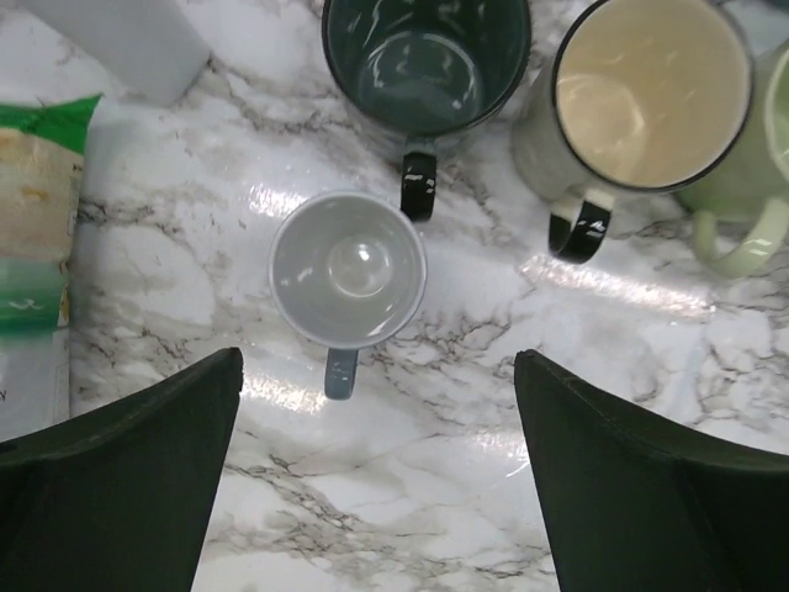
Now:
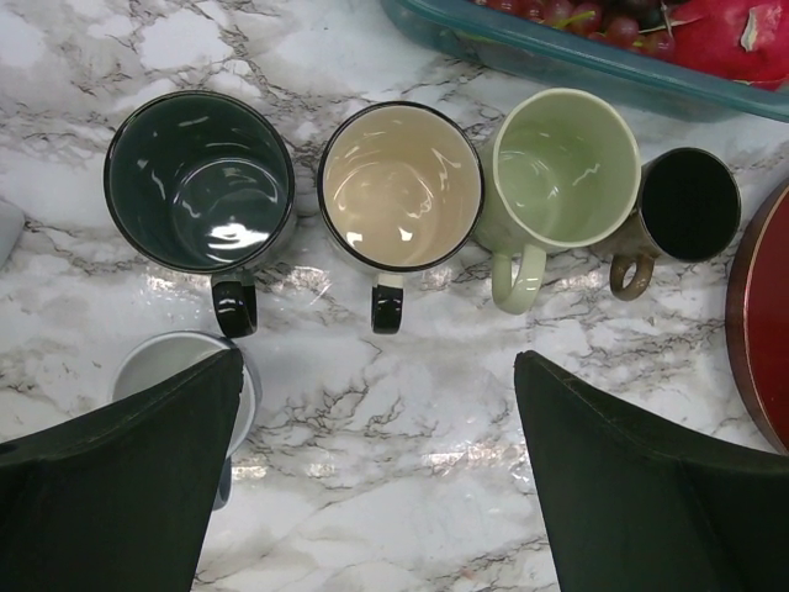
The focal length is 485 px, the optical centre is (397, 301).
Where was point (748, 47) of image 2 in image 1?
out of view
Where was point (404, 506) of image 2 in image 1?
[514, 461]
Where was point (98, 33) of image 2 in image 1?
out of view
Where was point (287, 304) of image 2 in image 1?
[449, 211]
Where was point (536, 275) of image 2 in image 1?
[771, 239]
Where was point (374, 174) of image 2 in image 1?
[582, 89]
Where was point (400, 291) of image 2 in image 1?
[606, 214]
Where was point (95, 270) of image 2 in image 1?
[263, 126]
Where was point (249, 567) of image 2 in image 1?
[339, 474]
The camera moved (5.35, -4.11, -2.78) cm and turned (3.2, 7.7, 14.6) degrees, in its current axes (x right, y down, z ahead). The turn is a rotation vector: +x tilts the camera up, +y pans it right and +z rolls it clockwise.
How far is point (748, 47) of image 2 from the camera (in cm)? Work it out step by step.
In image 1: out of view, so can't triangulate
Depth by eye ≈ 29.1 cm
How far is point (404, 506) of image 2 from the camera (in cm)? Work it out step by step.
In image 1: (514, 461)
Lens distortion: small
Corrected for the turn = (514, 461) rotated by (-3.2, -7.7, -14.6) degrees = (488, 460)
Shift in x = 488 - 404 = 84 px
Pixels from centre = 488 - 397 = 91 px
Depth = (focal length * move right - pixels from centre * move ahead) / shift = (485 * 5.35 - 91 * (-2.78)) / 84 = (2594.75 - (-252.98)) / 84 = 2847.73 / 84 = 33.9 cm
